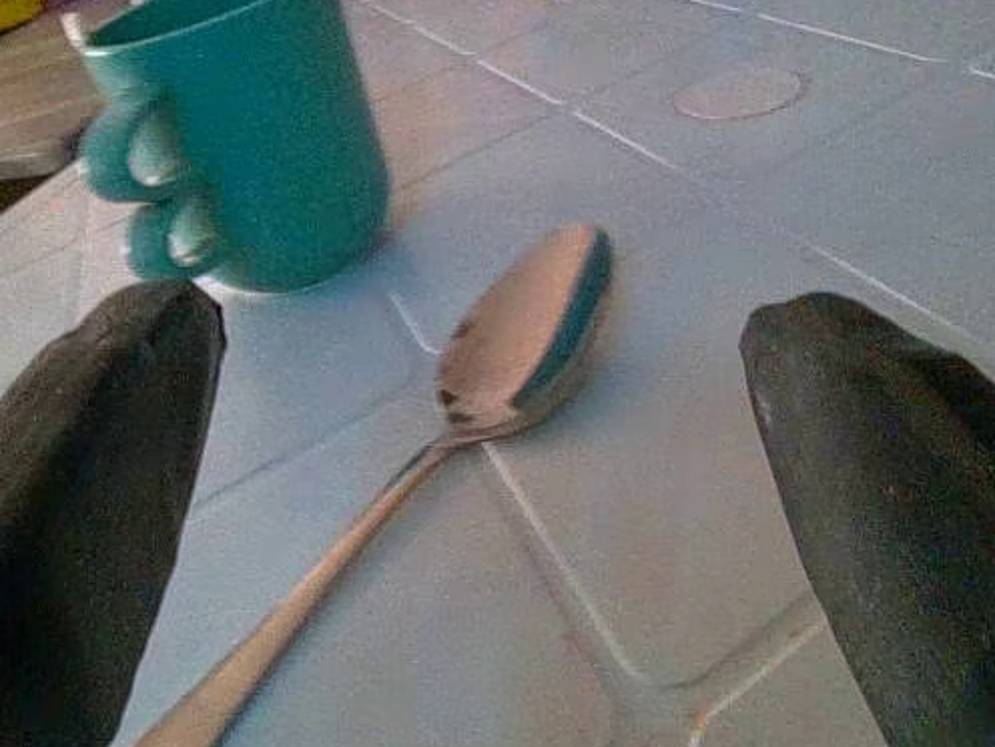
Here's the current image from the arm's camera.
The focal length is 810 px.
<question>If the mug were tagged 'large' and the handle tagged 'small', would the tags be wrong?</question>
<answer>no</answer>
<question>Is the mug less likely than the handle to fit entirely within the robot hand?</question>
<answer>yes</answer>
